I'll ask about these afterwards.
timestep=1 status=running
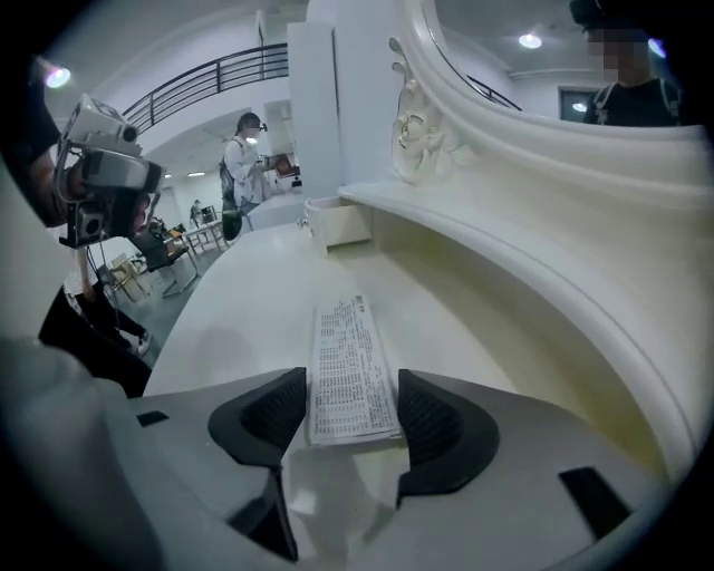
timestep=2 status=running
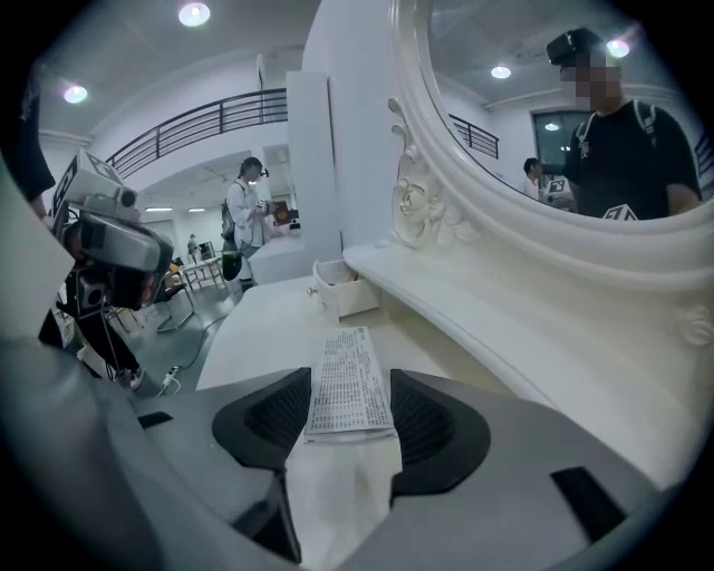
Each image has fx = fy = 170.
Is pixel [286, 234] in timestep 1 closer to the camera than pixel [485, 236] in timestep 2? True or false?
False.
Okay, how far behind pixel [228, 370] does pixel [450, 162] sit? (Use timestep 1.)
7.2 cm.
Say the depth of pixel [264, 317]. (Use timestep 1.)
16.7 cm.
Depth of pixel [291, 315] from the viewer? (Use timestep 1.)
16.9 cm.
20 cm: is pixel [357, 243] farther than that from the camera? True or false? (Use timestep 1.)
True.
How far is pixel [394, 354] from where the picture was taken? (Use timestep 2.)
21.9 cm.
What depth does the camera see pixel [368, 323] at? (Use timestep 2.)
28.2 cm.
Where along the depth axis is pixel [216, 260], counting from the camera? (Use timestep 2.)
284.2 cm.
